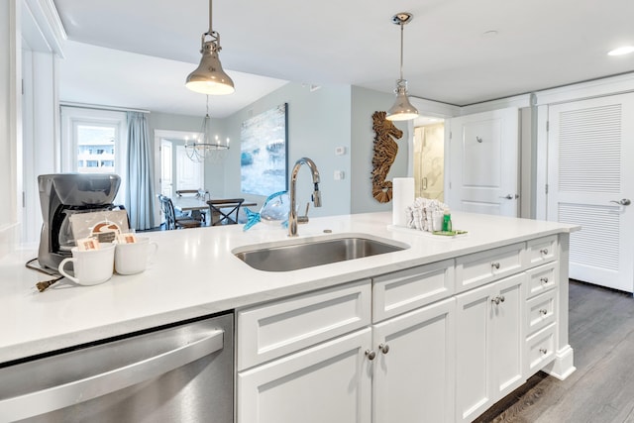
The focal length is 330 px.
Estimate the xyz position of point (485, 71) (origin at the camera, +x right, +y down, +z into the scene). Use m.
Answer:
(1.66, -1.37, 3.25)

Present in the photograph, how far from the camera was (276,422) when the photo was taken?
889 mm

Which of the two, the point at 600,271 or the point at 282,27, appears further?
the point at 600,271

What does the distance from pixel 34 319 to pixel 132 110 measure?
680 cm

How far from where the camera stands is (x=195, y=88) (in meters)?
1.49

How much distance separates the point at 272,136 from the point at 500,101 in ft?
10.6

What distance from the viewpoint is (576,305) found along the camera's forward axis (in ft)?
9.91

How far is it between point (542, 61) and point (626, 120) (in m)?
1.15

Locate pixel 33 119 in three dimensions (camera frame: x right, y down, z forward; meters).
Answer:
(-1.96, -0.64, 2.29)

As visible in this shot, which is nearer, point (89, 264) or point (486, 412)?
point (89, 264)

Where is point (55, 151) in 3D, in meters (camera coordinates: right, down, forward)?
(-1.96, -0.45, 2.47)

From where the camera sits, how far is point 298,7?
2.05 meters

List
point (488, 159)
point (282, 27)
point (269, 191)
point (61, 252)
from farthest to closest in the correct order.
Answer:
point (269, 191)
point (488, 159)
point (282, 27)
point (61, 252)

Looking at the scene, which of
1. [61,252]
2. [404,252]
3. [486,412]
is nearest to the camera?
[61,252]

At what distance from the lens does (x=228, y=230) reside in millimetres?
1715

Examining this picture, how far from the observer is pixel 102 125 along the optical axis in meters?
6.31

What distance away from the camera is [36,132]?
232 centimetres

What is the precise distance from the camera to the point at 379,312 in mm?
1090

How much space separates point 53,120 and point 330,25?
208 centimetres

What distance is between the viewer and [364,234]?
1678 millimetres

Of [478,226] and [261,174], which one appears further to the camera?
[261,174]

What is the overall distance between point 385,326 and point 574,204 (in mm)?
3734

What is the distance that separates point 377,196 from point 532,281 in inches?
91.6
